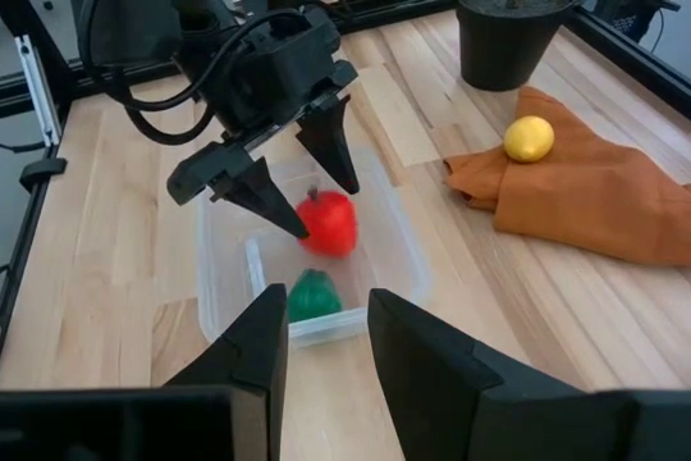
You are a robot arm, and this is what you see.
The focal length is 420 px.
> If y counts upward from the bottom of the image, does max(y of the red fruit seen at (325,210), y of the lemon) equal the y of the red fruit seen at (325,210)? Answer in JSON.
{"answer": "no"}
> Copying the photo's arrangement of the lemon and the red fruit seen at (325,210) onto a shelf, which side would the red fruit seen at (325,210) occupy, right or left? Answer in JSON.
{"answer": "left"}
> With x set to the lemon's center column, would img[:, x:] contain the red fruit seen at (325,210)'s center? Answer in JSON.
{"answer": "no"}
